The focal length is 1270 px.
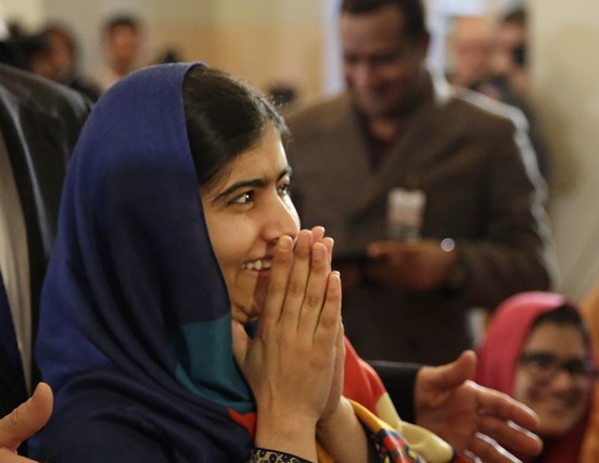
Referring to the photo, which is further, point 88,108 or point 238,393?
point 88,108

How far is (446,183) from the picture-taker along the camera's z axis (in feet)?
10.3

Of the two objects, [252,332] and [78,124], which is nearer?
[252,332]

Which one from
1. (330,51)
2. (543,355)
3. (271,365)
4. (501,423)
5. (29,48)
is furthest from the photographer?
(330,51)

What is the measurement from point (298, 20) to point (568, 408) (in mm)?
7189

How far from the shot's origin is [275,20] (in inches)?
400

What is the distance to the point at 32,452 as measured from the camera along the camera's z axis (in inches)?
61.0

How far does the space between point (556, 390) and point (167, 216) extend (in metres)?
1.78

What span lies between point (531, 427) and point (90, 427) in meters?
0.69

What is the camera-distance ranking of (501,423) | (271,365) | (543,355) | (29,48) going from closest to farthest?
(271,365) → (501,423) → (543,355) → (29,48)

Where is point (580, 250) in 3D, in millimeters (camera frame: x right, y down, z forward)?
(1402, 96, 6385)

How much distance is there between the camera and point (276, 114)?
168cm

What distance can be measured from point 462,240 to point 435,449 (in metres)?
1.46

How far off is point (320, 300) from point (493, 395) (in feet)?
1.48

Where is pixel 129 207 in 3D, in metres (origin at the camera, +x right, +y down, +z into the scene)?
(-0.21, -0.03, 1.53)

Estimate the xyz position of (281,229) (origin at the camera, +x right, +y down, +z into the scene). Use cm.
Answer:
(-2, 0, 157)

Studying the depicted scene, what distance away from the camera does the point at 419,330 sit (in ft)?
10.1

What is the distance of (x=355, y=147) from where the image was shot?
3224mm

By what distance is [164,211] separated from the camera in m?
1.53

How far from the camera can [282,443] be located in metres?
1.50

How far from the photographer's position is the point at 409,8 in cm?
320

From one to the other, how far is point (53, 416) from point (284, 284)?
322 millimetres

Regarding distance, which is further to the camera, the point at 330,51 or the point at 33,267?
the point at 330,51
